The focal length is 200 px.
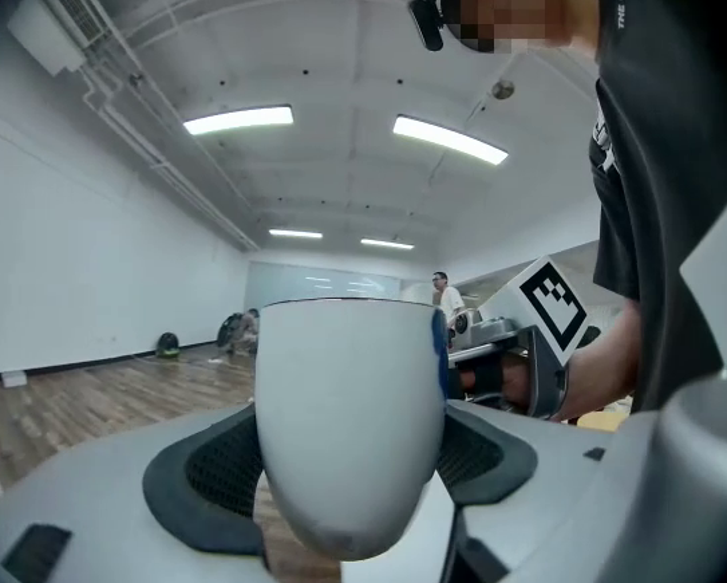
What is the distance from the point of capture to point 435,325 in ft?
0.201

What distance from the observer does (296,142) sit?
2920 mm

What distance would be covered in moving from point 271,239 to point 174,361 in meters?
4.200

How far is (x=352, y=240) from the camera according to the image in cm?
589.0

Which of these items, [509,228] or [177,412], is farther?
[509,228]

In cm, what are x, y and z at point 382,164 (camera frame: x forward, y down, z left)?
(341.0, -233.8, -36.6)

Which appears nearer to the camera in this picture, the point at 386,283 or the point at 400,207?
the point at 400,207

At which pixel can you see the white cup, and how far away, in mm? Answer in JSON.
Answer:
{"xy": [348, 413], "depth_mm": 48}

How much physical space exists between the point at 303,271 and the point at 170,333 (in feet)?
11.738

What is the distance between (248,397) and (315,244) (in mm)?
4600

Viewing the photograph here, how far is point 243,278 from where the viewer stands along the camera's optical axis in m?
5.284

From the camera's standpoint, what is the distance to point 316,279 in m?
5.516

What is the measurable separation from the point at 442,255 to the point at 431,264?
536mm

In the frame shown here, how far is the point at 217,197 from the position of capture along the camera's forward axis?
10.952 feet

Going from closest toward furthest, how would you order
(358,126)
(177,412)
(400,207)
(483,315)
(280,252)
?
1. (483,315)
2. (177,412)
3. (358,126)
4. (400,207)
5. (280,252)

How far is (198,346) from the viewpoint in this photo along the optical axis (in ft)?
11.570

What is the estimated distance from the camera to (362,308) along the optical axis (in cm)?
5.2

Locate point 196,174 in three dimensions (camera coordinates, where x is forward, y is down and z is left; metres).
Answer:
(2.615, -2.100, 2.860)
